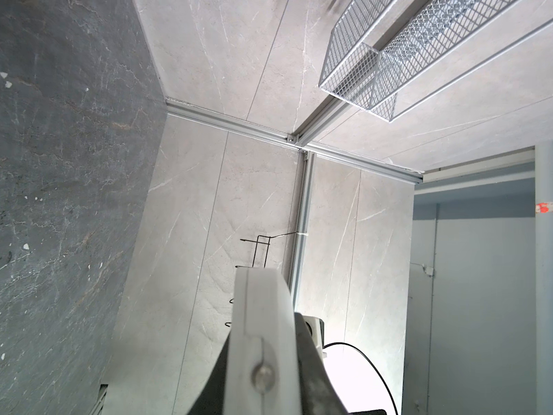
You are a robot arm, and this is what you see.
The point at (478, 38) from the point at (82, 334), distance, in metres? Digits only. 0.78
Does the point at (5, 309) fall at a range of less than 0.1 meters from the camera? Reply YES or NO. NO
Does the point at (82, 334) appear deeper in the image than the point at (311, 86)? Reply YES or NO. NO
